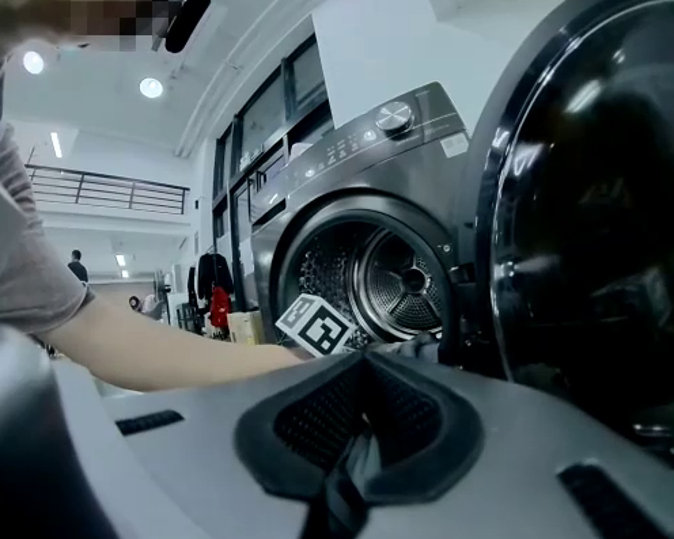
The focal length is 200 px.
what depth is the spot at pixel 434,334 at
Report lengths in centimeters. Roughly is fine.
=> Roughly 70 centimeters
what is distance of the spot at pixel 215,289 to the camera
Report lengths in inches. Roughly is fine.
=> Roughly 111 inches
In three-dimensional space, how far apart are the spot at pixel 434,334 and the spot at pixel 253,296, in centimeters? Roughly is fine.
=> Roughly 270 centimeters
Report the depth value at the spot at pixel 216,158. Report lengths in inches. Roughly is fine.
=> Roughly 158 inches
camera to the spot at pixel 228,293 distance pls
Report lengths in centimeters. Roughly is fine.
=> Roughly 303 centimeters
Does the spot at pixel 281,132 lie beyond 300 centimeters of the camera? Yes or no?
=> No
